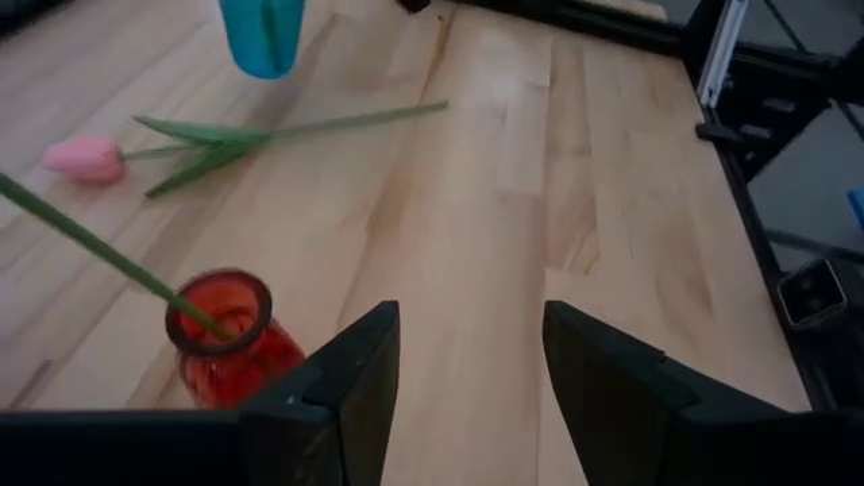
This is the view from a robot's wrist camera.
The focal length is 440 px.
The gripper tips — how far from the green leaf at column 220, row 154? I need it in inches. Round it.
13 inches

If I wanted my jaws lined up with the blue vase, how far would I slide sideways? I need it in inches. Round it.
6 inches left

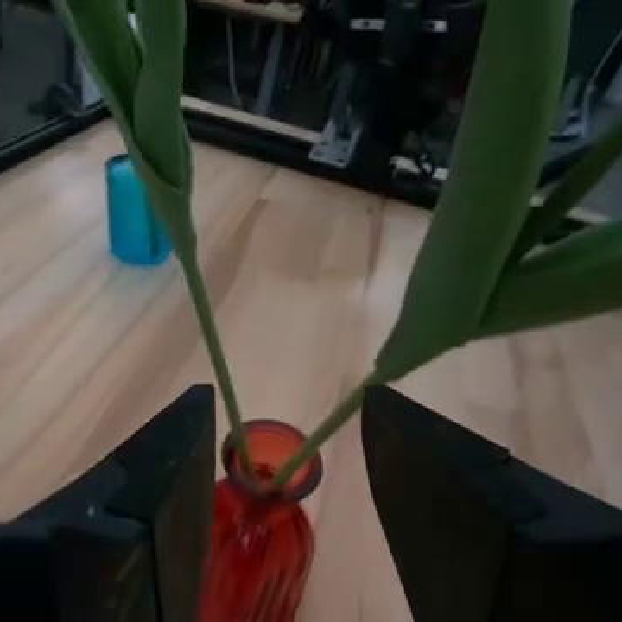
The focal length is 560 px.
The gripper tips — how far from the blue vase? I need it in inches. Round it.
15 inches

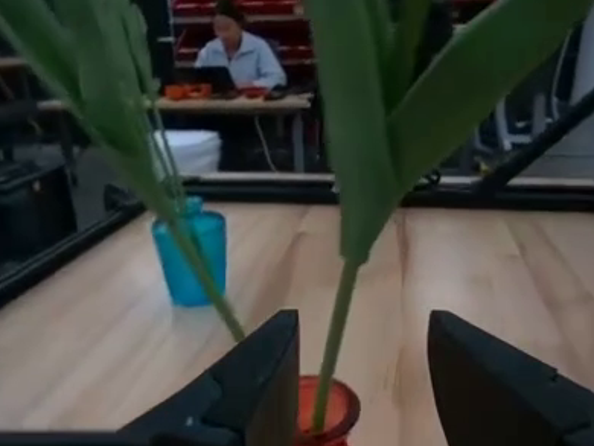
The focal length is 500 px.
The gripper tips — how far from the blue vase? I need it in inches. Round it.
15 inches

